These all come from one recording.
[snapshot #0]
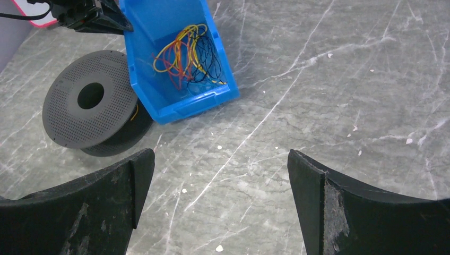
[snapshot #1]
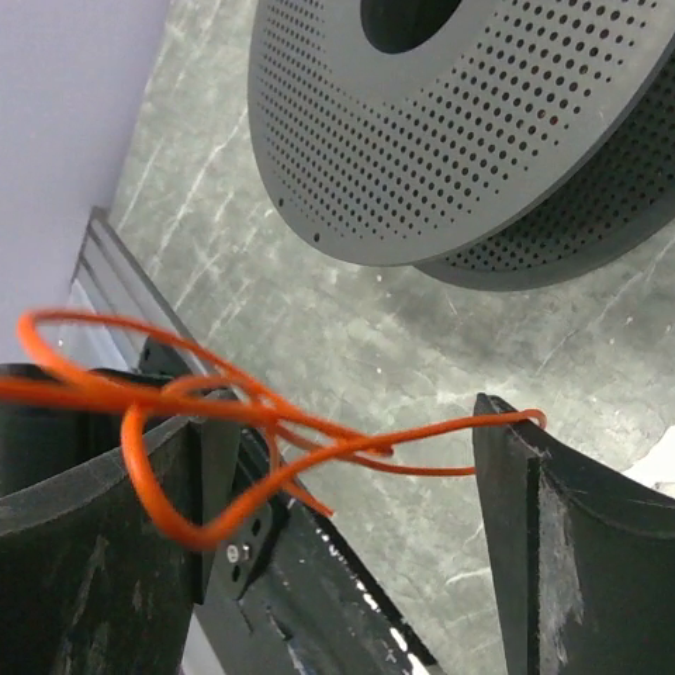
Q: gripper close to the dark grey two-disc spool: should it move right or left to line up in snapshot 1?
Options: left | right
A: right
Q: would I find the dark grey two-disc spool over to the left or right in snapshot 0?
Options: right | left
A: left
